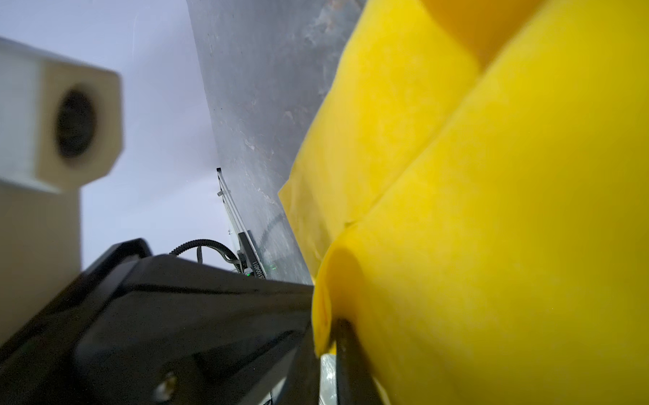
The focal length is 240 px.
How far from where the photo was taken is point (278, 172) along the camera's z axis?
0.523 feet

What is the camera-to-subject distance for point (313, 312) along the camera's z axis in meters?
0.09

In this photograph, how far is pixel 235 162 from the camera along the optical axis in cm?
30.7

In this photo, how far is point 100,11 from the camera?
363 millimetres

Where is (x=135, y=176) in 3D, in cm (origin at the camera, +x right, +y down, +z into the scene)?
(-38.1, -5.0, 48.9)

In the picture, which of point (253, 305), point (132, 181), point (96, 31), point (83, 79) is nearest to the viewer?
point (83, 79)

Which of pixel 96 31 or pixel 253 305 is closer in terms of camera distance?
pixel 253 305

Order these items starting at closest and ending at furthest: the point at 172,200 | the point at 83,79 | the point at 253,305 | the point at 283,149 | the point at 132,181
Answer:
the point at 83,79
the point at 253,305
the point at 283,149
the point at 132,181
the point at 172,200

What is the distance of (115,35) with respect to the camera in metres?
0.38

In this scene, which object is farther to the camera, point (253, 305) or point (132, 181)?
point (132, 181)

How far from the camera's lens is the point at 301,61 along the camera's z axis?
98mm

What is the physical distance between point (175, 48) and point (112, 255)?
1.453 feet

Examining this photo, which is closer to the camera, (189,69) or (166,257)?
(166,257)

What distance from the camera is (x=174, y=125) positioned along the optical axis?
478 millimetres

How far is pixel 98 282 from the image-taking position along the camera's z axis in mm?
102

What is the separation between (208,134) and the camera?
1.689 feet

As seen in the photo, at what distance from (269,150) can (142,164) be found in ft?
1.50

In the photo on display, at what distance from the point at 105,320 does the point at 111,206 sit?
21.83 inches

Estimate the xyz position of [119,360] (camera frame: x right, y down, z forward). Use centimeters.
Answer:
(-5.7, 4.1, 6.9)

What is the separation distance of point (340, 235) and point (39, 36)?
546 millimetres

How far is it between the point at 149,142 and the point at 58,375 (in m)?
0.52

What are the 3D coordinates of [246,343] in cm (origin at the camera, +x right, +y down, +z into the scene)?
(-3.4, 5.8, 10.9)
